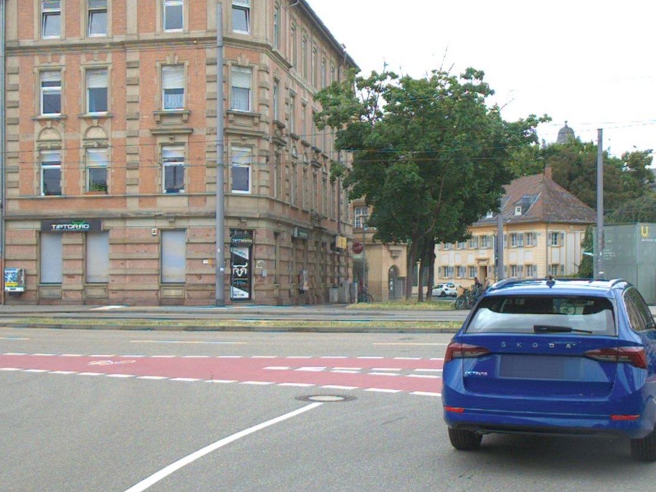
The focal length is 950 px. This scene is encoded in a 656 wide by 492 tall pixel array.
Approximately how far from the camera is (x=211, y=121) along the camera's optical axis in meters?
43.3

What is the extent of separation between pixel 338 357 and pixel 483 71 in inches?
1041

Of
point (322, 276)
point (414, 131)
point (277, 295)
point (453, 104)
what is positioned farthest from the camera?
point (322, 276)

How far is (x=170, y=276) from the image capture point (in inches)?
1720

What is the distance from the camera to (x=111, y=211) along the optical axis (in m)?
44.1

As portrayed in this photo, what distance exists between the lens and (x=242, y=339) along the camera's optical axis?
2238cm

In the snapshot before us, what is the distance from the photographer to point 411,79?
138 ft

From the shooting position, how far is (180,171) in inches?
1727

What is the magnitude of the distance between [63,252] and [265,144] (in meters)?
10.7

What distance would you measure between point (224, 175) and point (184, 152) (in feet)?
7.05

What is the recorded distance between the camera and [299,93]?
52.6 metres

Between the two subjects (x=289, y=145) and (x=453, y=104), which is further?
(x=289, y=145)

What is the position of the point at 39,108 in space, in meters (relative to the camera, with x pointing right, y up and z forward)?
(-13.54, 6.16, 45.21)

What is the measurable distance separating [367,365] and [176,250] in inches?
1141

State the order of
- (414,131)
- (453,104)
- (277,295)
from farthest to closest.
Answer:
(414,131), (277,295), (453,104)

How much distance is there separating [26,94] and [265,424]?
128ft

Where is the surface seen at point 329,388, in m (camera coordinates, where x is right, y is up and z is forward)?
(0.02, -1.82, 12.65)

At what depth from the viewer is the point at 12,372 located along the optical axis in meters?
16.3

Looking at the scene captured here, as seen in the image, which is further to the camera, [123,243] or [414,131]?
[414,131]

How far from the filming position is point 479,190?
54.7 m

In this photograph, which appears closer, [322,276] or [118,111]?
[118,111]

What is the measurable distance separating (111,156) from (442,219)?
634 inches

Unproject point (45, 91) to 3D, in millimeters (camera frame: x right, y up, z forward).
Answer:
(-13309, 6907, 45305)
